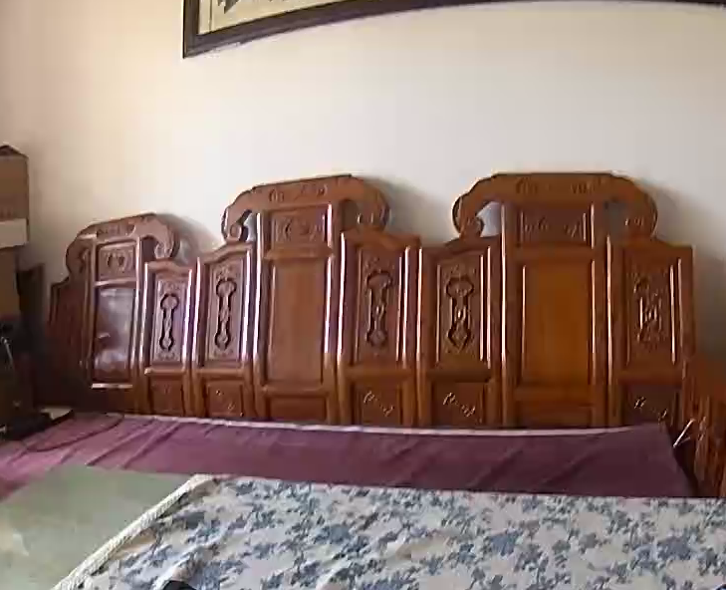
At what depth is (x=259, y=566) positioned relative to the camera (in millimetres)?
724

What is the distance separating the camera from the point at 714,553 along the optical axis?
625 mm

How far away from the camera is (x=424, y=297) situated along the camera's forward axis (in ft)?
5.252

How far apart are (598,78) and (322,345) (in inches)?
40.74

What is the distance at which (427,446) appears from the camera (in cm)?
137.6

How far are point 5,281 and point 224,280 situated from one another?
932mm

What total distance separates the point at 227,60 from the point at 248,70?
9.2cm

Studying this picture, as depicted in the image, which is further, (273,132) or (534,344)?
(273,132)

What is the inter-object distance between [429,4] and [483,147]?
0.448 meters

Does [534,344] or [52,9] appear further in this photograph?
[52,9]

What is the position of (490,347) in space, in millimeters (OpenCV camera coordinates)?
(320, 130, 1523)

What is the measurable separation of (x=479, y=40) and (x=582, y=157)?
1.410ft

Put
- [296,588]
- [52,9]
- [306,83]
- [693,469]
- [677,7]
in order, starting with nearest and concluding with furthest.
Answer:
[296,588]
[693,469]
[677,7]
[306,83]
[52,9]

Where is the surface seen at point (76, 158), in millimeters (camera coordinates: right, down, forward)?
(-1068, -543, 2080)

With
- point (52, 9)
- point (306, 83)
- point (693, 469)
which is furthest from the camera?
point (52, 9)

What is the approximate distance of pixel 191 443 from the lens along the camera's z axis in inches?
61.26

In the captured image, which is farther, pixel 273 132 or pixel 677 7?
pixel 273 132

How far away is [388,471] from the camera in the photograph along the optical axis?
1.255 metres

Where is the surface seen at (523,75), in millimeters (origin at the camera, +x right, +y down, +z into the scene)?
(402, -602, 1536)

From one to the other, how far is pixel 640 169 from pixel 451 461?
887mm

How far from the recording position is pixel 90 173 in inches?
81.11

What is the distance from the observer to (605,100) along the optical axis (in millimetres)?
1467

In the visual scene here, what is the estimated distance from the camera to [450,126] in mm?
1618
